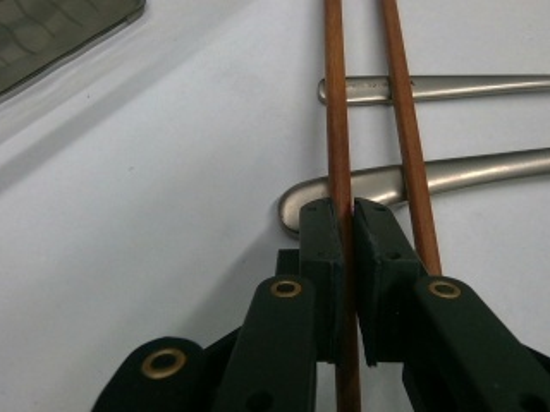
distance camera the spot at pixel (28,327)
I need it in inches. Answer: Roughly 4.4 in
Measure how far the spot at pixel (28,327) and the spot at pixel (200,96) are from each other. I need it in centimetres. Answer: Roughly 9.3 cm
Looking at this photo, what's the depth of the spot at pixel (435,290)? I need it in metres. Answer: Roughly 0.065 m
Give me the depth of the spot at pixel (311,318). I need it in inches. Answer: Roughly 2.4 in
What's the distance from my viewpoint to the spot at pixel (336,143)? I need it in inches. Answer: Roughly 4.7 in
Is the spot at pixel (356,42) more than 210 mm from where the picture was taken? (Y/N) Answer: N
